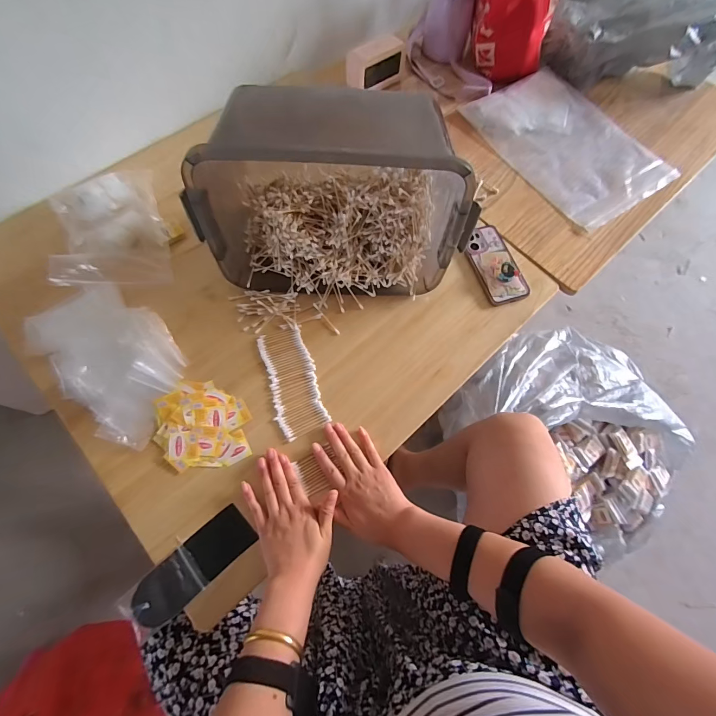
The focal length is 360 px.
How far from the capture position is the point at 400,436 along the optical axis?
1.816ft

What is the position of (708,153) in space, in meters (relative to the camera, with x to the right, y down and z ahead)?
(0.800, -0.466, 0.819)

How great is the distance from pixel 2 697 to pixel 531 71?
1685mm

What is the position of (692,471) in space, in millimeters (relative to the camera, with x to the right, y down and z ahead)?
(909, 309, 975)

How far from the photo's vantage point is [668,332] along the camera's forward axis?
4.046ft

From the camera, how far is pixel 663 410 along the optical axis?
93.6 centimetres

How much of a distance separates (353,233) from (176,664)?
0.664 metres

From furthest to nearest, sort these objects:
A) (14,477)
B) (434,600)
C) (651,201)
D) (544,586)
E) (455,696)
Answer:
(14,477) > (651,201) > (434,600) > (455,696) > (544,586)

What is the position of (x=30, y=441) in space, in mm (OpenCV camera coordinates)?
(-997, 253, 1090)

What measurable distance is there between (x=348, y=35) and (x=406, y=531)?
3.499 ft

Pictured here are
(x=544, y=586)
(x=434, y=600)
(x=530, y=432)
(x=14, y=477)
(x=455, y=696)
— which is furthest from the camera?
(x=14, y=477)

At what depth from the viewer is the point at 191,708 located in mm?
420

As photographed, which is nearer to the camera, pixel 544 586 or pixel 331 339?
pixel 544 586

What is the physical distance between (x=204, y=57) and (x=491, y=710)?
3.504 ft

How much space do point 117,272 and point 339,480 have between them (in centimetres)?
49.8

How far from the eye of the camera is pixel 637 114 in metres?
0.930

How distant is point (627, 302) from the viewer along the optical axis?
1.287 m

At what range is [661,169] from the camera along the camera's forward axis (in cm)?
79.1

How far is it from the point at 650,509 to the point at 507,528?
2.443 ft

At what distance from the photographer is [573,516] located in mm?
473

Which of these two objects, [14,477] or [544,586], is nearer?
[544,586]

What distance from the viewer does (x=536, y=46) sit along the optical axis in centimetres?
82.0

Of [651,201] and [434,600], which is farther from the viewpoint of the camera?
[651,201]
